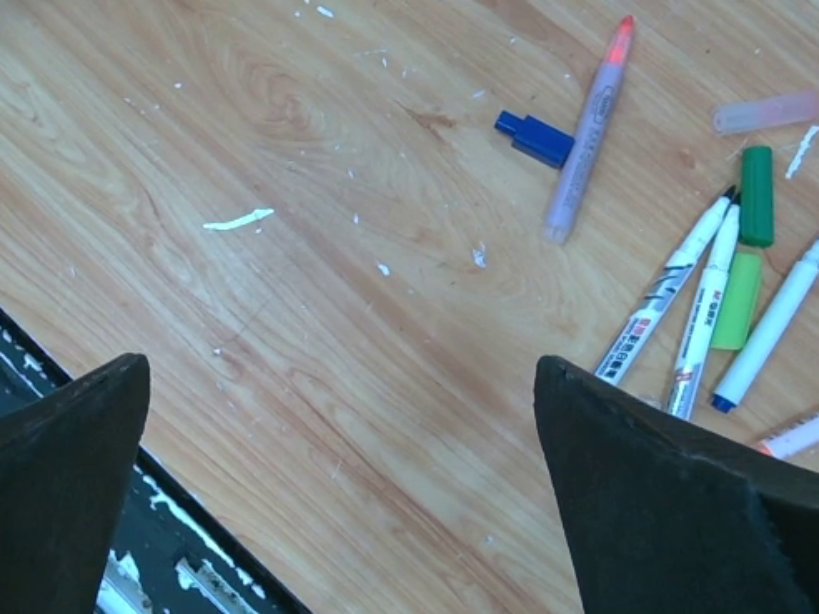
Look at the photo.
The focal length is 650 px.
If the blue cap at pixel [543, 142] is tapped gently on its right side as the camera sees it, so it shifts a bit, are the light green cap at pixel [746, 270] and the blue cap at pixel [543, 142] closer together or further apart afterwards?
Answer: further apart
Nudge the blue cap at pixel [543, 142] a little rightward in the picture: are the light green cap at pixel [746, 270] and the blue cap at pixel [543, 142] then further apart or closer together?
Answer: closer together
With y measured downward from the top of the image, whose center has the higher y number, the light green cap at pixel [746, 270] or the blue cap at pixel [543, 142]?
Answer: the light green cap
